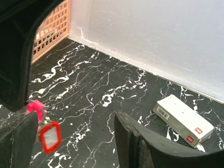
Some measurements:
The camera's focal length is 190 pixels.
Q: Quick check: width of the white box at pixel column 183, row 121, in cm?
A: ~6 centimetres
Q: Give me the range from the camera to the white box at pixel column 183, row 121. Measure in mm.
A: ~385 millimetres
